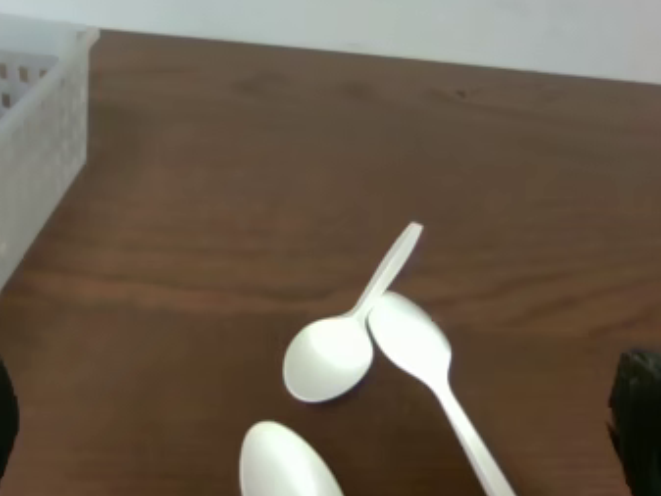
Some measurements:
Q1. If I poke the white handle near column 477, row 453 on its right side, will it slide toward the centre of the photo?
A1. yes

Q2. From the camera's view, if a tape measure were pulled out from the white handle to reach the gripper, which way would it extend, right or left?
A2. left

